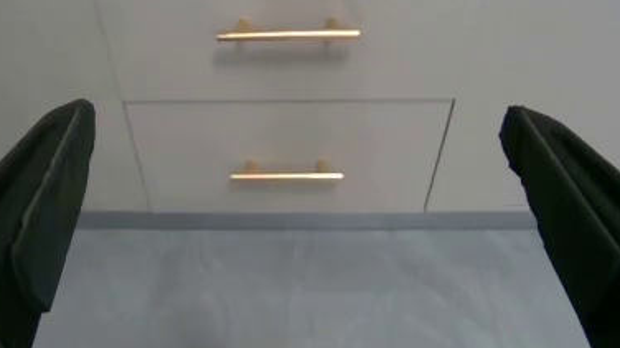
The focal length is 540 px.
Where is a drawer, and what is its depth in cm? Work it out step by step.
Pixel: (197, 139)
Edge pixels: (140, 156), (436, 156)
Apparent span = 436 - 140 = 296 px
Real span ≈ 37.4 cm
Depth = focal length × real span / apparent span = 540 × 37.4 / 296 = 68.2 cm
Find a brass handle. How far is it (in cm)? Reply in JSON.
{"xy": [333, 33], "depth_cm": 54.4}
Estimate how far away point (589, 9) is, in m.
0.534
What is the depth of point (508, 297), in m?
0.762
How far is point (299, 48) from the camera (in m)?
0.573
